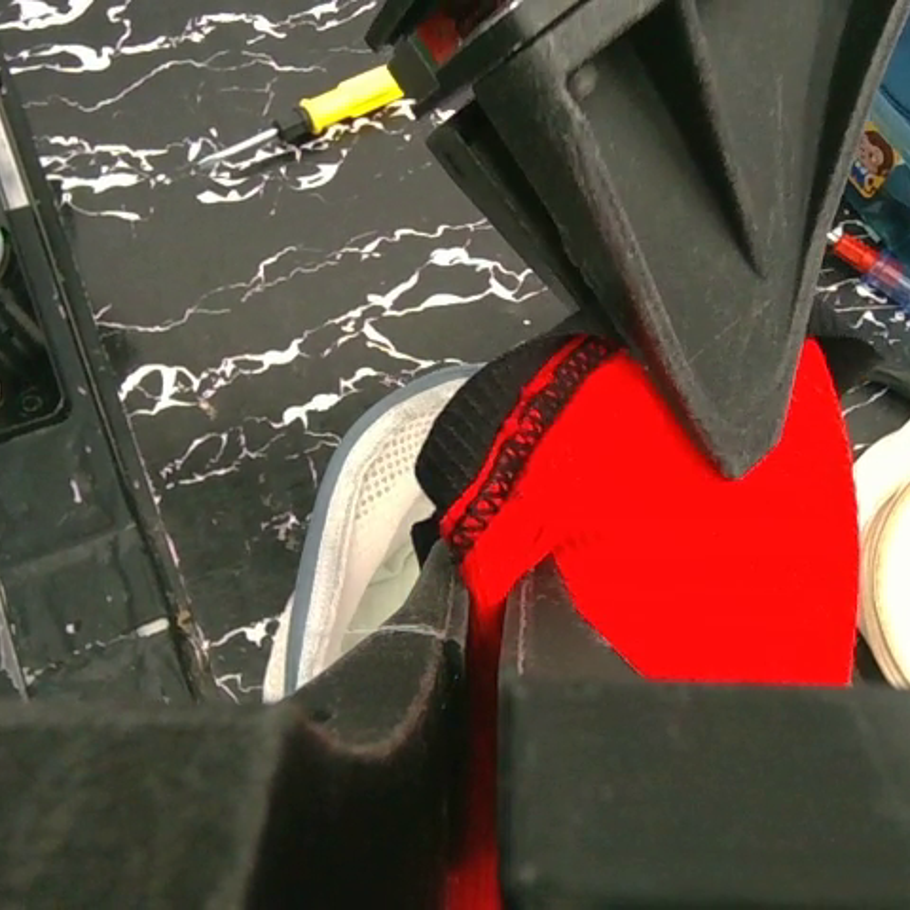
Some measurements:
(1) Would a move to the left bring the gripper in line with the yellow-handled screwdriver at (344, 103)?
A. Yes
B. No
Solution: A
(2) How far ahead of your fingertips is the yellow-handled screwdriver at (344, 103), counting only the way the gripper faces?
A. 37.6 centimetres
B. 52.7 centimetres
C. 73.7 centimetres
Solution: A
